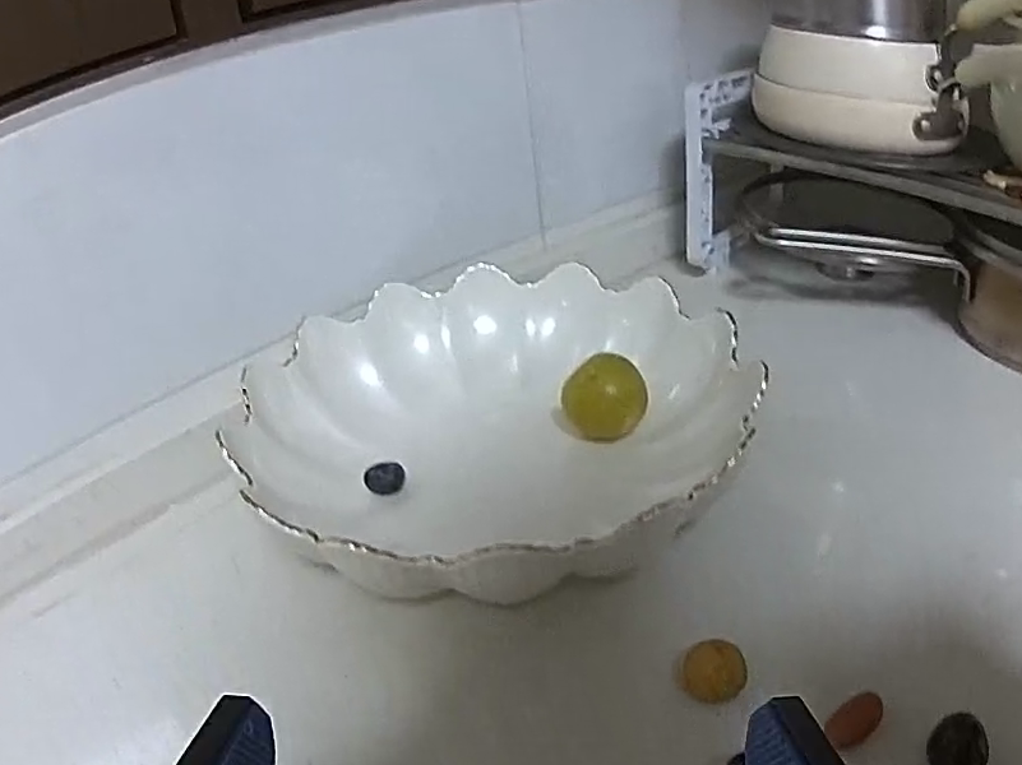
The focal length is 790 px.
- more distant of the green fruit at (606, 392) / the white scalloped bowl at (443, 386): the white scalloped bowl
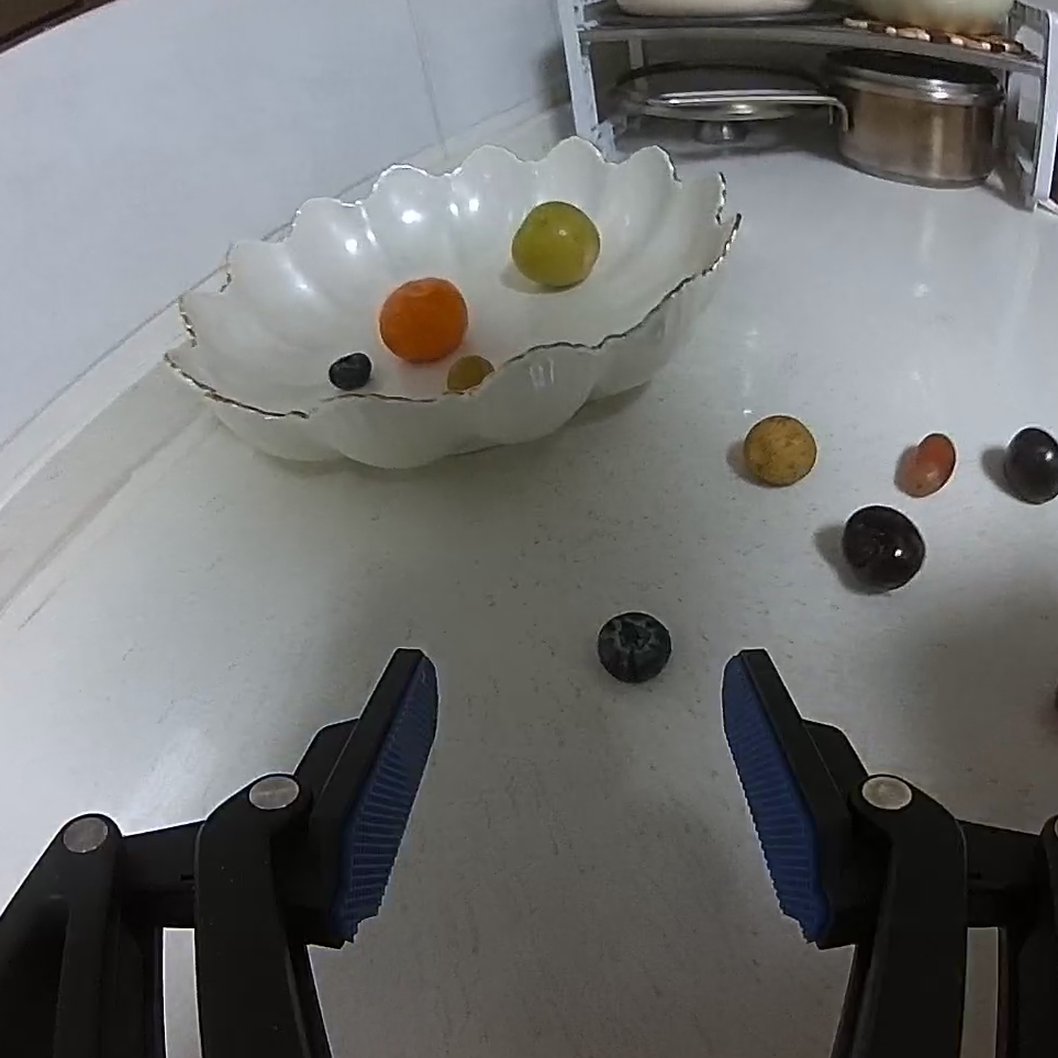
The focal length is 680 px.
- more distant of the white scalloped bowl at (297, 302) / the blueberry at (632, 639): the white scalloped bowl
